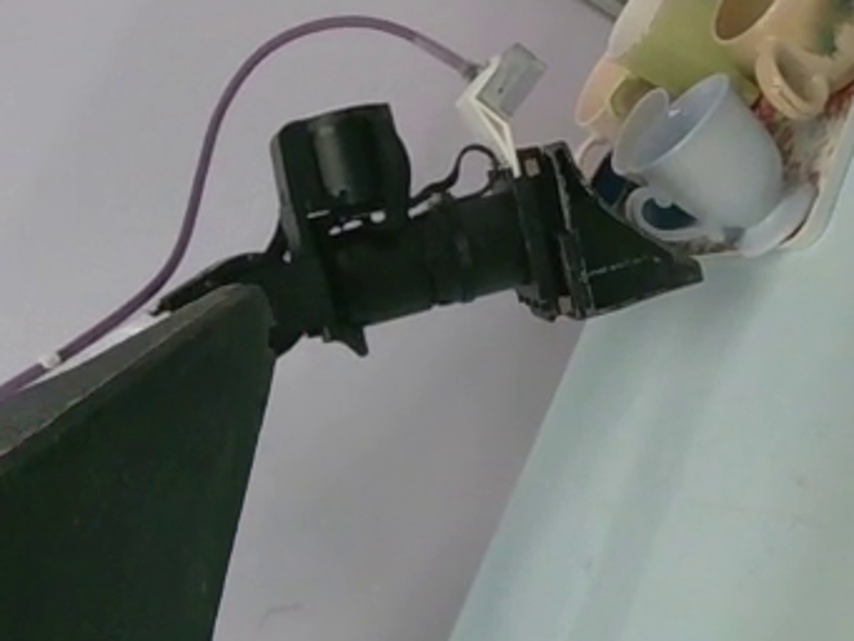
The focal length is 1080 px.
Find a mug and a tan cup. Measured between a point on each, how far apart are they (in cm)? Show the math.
Mug: at (697, 151), depth ~ 69.0 cm
Tan cup: at (800, 3), depth ~ 68.0 cm
Gap in the image plane ~ 11.3 cm
Depth gap = 69.0 - 68.0 = 1.0 cm
Straight-line distance = sqrt(gap in the image plane**2 + depth gap**2) = sqrt(11.3**2 + 1.0**2) = 11.3 cm
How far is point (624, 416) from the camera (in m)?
0.782
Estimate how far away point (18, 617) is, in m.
0.083
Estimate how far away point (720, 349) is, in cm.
71.1
